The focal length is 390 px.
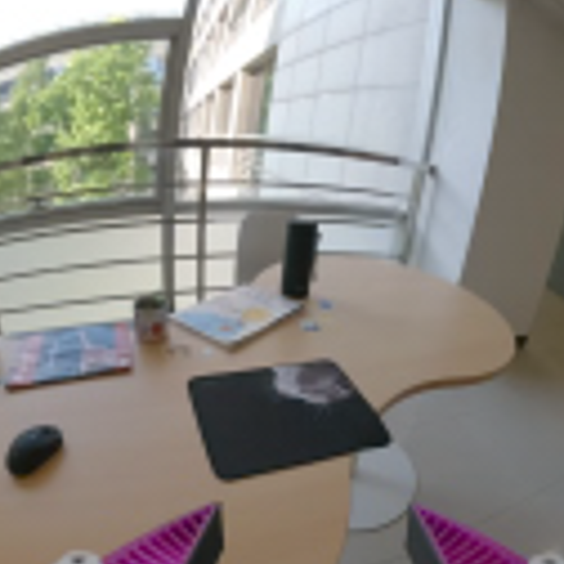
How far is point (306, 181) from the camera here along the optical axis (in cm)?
230.7

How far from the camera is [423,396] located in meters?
1.934

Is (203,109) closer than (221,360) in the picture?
No

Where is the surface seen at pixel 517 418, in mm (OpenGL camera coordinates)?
(1296, -697, -1781)

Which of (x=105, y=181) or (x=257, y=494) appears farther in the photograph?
(x=105, y=181)

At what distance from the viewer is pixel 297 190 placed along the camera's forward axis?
2.326 m

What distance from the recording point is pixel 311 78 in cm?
322.8

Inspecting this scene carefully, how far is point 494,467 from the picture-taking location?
4.728ft

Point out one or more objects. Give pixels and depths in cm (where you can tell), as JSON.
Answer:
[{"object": "counter rose tall windows", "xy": [60, 114]}, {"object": "colorful book", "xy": [60, 351], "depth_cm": 73.0}, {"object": "small dark rounded mouse", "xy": [33, 449], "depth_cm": 44.8}]

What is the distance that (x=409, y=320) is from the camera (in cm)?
101.3

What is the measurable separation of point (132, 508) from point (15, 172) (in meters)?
1.984

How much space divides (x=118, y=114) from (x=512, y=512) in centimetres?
262.2

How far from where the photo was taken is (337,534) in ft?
1.318

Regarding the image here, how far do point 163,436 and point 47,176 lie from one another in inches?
71.57

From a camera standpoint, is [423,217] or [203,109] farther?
[423,217]

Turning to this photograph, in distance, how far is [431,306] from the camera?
1.115 m

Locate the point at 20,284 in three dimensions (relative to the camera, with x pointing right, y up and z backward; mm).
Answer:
(-1489, 76, -1863)

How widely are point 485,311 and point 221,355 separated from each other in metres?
0.866
